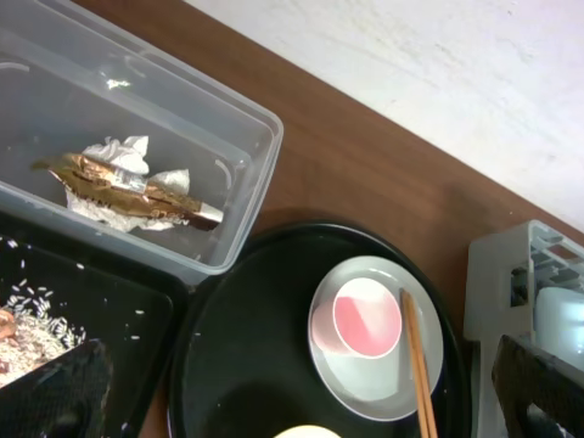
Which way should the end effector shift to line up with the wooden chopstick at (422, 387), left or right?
Right
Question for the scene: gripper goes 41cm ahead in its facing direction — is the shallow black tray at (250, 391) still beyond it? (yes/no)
No
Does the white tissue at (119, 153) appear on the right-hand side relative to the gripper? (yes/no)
No
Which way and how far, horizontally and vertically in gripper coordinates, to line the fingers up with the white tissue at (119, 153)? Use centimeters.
Left: 18.2cm and down: 3.8cm
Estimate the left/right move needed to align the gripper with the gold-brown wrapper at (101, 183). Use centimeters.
Left: 19.1cm
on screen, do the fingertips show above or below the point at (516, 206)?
Below
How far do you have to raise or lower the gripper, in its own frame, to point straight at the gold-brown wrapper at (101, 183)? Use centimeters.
Down: 5.7cm
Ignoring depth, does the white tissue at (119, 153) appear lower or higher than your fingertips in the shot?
Higher
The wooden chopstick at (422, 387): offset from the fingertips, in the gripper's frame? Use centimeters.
Right: 13.5cm, down: 30.4cm and forward: 25.5cm
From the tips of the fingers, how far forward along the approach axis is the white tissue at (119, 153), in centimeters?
30.0cm
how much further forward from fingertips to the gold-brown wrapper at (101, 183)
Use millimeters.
271mm
